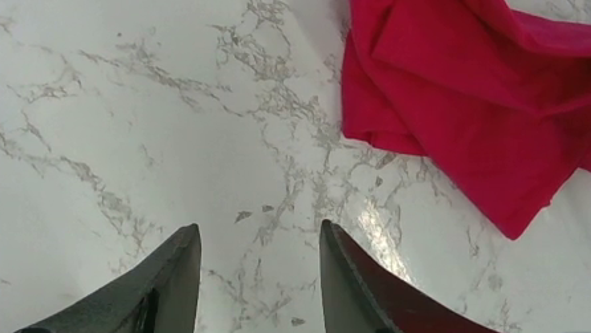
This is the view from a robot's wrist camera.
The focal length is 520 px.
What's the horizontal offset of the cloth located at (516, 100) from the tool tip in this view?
Roughly 17.6 cm right for the cloth located at (516, 100).

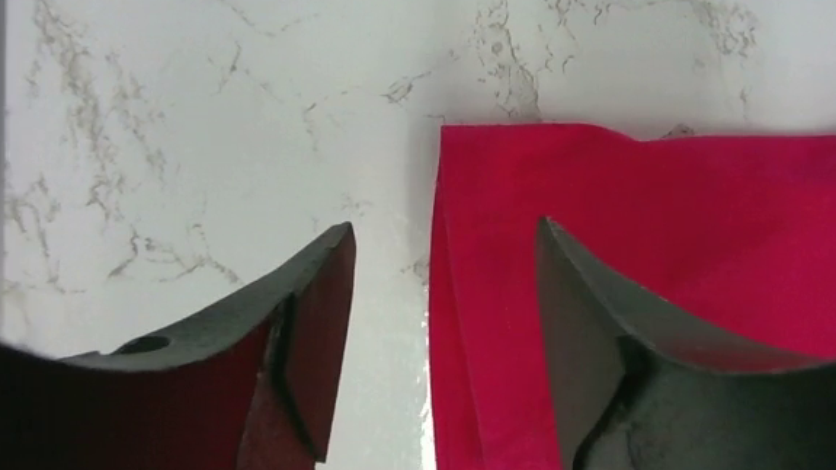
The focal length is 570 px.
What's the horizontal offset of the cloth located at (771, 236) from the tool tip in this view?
Roughly 12.1 cm right for the cloth located at (771, 236).

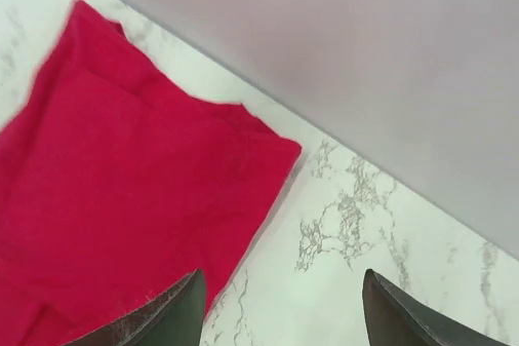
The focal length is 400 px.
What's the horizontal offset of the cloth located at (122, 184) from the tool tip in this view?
Roughly 13.4 cm left for the cloth located at (122, 184).

